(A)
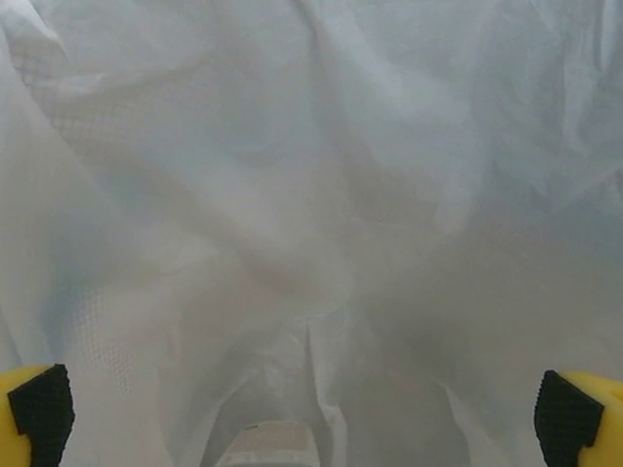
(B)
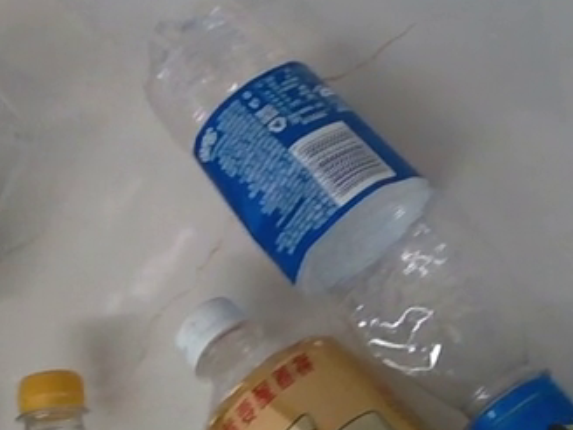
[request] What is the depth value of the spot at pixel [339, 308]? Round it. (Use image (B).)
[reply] 10 in
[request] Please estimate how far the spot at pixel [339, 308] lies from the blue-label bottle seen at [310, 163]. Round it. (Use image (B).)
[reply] 2 in
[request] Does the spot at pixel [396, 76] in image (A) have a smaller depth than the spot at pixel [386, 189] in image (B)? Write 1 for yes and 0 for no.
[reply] 1
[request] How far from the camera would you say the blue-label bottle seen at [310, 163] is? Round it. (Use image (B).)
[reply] 10 in
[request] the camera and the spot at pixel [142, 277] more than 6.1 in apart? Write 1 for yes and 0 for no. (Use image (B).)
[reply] 1
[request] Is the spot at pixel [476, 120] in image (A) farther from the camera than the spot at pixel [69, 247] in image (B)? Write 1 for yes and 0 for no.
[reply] 0
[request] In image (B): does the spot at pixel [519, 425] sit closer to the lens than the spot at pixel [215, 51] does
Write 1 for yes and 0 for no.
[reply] 1
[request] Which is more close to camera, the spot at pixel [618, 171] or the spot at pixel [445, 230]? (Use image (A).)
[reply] The spot at pixel [618, 171]
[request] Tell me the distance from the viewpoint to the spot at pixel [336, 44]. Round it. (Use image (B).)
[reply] 13 in
